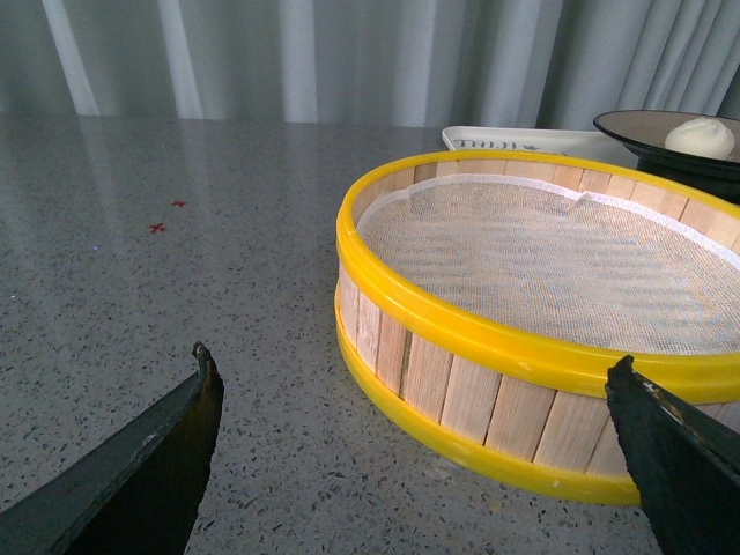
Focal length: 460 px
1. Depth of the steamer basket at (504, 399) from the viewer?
6.3 inches
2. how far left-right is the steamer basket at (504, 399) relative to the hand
right 1.5 inches
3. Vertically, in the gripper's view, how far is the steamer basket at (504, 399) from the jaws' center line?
down 1.8 inches
